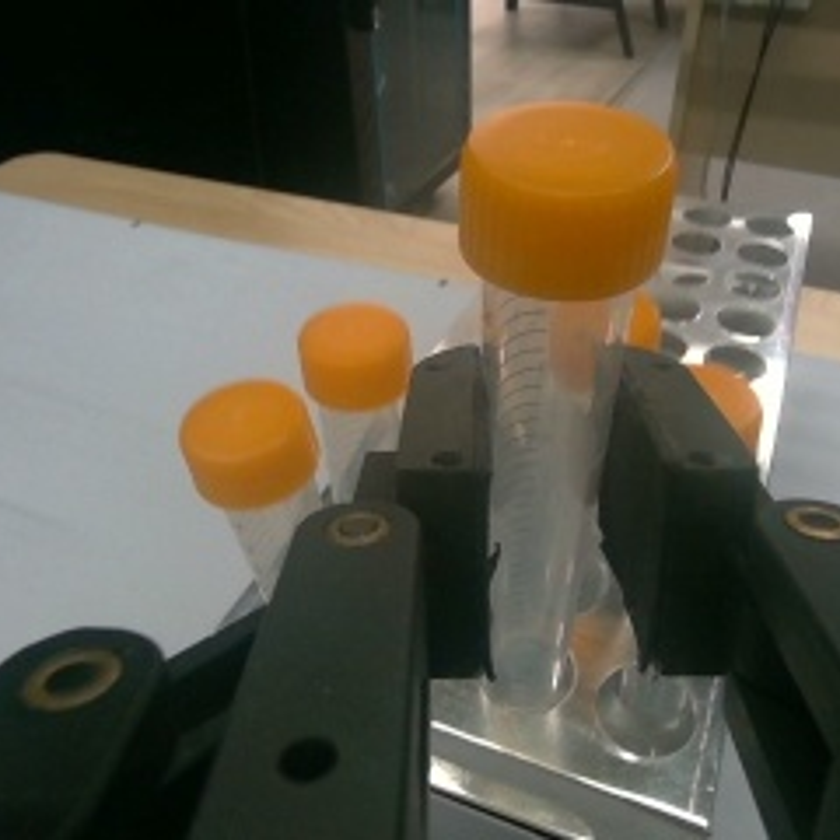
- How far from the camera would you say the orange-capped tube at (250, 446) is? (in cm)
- Roughly 11.9 cm.
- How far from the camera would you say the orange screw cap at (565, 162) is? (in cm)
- Roughly 6.4 cm.
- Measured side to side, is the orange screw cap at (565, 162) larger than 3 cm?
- Nope.
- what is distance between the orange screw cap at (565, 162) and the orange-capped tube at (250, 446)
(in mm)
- Roughly 75 mm.
